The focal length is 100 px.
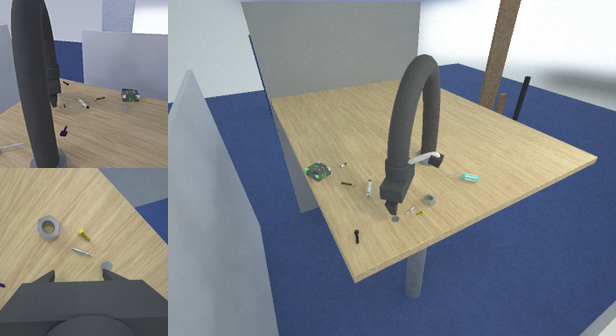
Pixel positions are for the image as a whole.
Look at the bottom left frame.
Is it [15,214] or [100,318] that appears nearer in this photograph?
[100,318]

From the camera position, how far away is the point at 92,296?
80 mm

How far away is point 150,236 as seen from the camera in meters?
0.18

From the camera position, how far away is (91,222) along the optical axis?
0.528ft

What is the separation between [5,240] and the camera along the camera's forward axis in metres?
0.15

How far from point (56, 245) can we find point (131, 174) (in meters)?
0.63

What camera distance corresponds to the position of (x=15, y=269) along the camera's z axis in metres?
0.17

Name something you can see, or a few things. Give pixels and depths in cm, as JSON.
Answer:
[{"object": "nut", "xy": [42, 228], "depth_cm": 14.4}, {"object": "plug", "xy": [81, 251], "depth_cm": 16.6}, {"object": "coin", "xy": [106, 265], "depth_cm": 18.3}, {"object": "bolt", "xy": [84, 235], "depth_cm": 15.9}]

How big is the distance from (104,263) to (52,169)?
0.17 metres

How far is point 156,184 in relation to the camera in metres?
0.50

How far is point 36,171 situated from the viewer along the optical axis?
0.435 feet

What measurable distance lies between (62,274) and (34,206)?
128 millimetres

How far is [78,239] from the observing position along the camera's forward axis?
6.55 inches

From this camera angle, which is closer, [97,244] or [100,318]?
[100,318]

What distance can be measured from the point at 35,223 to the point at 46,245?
40 millimetres

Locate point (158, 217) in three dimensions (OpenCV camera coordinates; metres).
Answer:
(0.799, -0.378, 1.130)

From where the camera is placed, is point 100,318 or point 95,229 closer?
point 100,318

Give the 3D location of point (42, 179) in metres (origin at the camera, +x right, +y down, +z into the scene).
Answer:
(-0.063, -0.107, 0.136)
